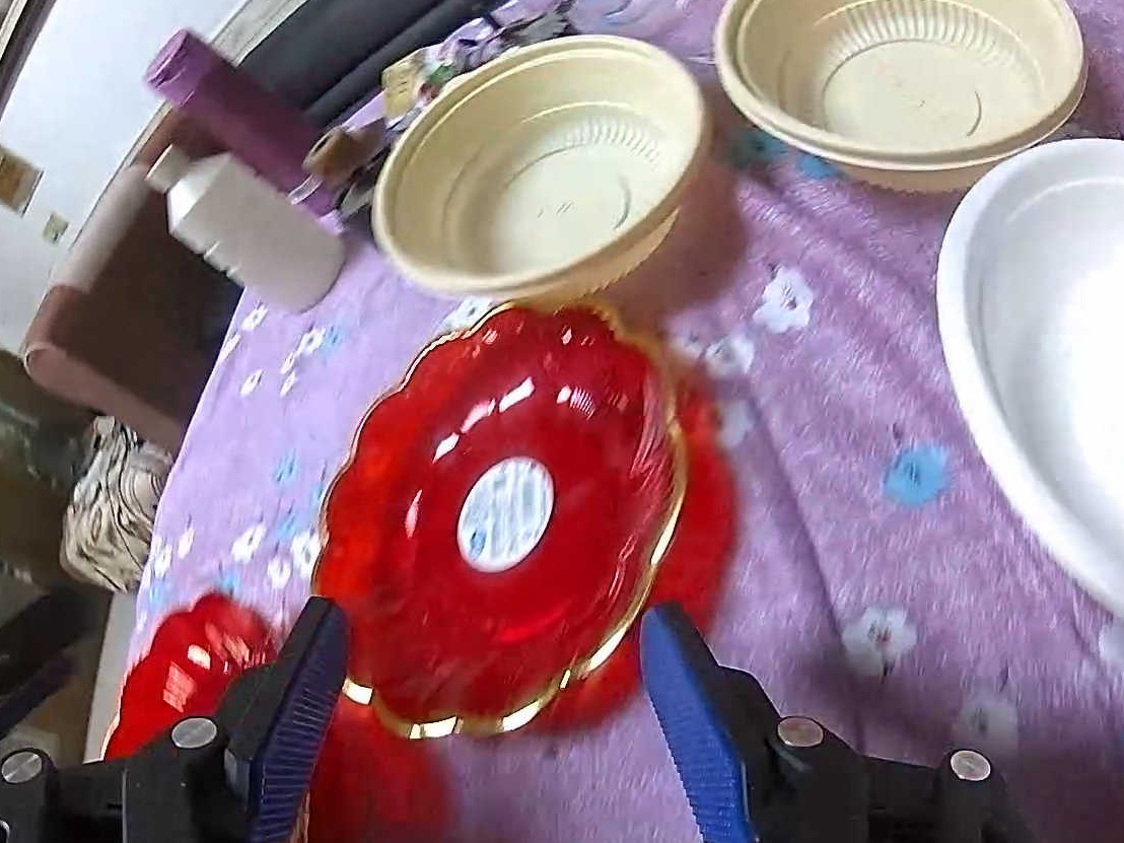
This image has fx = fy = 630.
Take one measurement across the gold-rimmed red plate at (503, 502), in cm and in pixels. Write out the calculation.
Physical size ≈ 15.9 cm
Opposite edges: (395, 729), (604, 311)
Size in the image = sqrt((604 - 395)^2 + (729 - 311)^2) = 467 px
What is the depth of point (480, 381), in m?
0.258
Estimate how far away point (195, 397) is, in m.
1.384
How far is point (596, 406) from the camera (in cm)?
21.9
